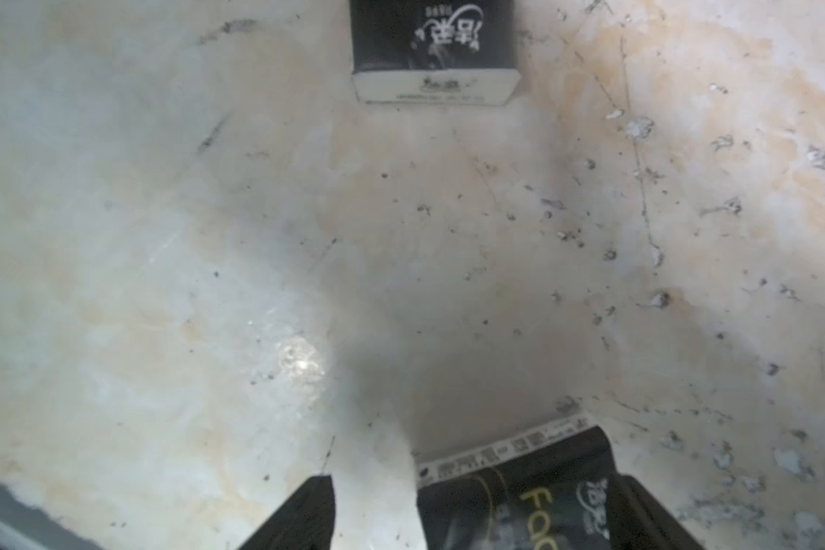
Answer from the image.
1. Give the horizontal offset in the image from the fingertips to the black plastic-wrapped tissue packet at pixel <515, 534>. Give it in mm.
17 millimetres right.
